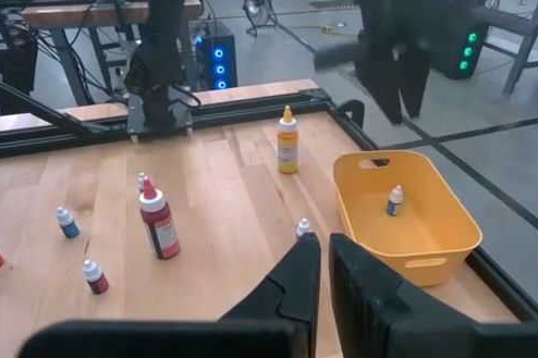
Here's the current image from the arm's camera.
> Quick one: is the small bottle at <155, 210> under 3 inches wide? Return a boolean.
true
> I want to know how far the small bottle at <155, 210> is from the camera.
about 42.2 centimetres
